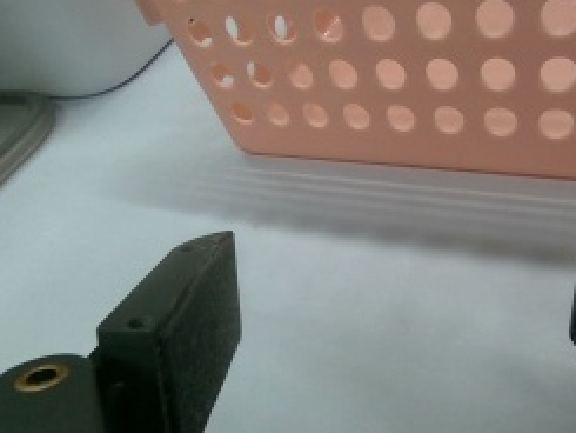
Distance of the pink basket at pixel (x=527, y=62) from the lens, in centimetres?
about 12.1 cm
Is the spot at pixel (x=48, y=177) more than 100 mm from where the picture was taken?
yes
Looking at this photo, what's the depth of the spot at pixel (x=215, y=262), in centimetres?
about 8.9 cm
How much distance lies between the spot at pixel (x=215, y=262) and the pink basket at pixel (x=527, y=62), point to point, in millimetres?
about 91 mm
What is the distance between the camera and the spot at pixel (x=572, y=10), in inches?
about 4.2 in
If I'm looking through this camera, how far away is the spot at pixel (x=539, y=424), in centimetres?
about 10.2 cm
